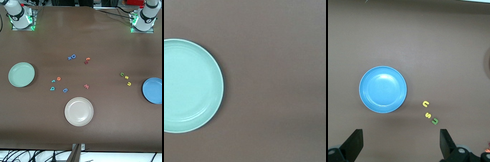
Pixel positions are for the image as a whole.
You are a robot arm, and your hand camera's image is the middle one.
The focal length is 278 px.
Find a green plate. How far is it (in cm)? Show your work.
Location: (175, 85)
Opposite edges: (175, 39), (175, 132)
Size in the image = 132 - 39 = 93 px
Physical size: about 19.9 cm
Distance from the camera = focal length * physical size / size in the image = 278 * 19.9 / 93 = 59.5 cm
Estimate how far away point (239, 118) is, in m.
0.608
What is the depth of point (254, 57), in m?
0.583
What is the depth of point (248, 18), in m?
0.568
